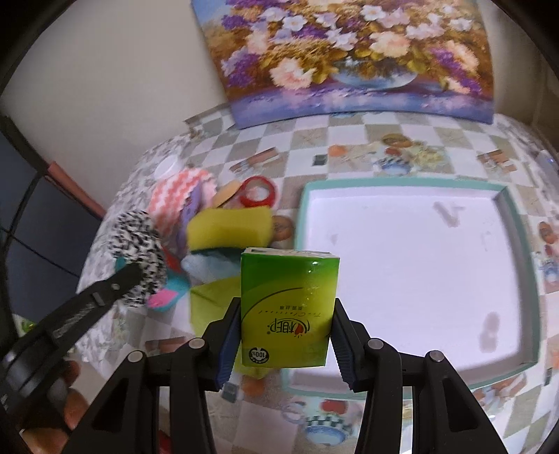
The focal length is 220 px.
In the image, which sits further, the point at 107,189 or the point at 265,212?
the point at 107,189

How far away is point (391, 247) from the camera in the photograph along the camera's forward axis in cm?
21.9

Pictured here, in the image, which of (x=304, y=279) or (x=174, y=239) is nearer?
(x=304, y=279)

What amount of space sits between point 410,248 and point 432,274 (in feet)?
0.130

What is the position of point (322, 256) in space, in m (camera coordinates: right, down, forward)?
(0.018, 0.005, 0.101)

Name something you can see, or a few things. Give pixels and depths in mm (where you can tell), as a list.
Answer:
- flower painting (349, 52)
- yellow sponge (230, 227): 226 mm
- red tape ring (256, 192)
- white tray (516, 238)
- lime cloth (213, 300): 223 mm
- scrunchie (138, 244): 163 mm

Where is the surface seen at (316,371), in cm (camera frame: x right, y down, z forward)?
(3.4, 12.6, 18.8)

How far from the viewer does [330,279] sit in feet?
0.328

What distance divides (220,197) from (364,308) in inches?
9.09

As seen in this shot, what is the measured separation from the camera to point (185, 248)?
29.0 centimetres

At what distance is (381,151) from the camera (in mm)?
286

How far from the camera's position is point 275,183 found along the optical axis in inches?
12.65

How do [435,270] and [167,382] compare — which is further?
[435,270]

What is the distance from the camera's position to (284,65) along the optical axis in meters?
0.309

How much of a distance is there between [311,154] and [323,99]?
148mm

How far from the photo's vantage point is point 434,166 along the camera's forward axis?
24.5 centimetres

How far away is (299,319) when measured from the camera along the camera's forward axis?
0.100 metres

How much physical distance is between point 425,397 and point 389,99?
0.452 meters
